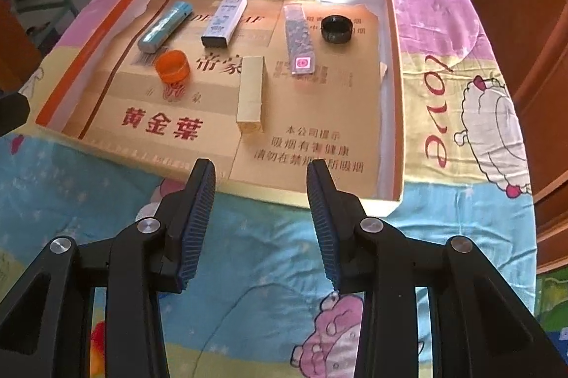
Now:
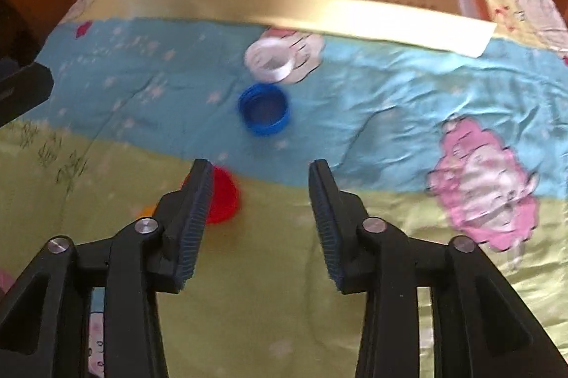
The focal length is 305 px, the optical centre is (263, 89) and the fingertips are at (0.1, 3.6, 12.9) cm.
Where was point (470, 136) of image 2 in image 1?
[348, 314]
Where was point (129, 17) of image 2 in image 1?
[51, 141]
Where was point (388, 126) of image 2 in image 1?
[262, 302]
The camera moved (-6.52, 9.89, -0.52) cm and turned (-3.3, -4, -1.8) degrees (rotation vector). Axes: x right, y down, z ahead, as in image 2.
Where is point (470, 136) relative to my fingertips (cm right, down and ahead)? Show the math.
Match in image 1: (348, 314)
Lens distortion: too large to triangulate
Depth ≈ 14.8 cm
Right of the camera ≈ 12.3 cm
Down from the camera ≈ 2.8 cm
From the fingertips = (right, down, depth) - fingertips = (12.3, 2.8, 14.8) - (0.1, 3.6, 12.9) = (12.2, -0.8, 1.9) cm
Is that point where the fingertips would close? no
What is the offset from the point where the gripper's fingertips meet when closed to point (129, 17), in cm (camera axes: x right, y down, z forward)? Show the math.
Match in image 1: (51, 141)
Lens distortion: too large to triangulate
Depth ≈ 26.6 cm
Right of the camera ≈ -12.8 cm
Down from the camera ≈ -6.8 cm
From the fingertips = (right, down, depth) - fingertips = (-12.8, -6.8, 26.6) - (0.1, 3.6, 12.9) = (-12.9, -10.4, 13.7) cm
Is that point where the fingertips would close? no
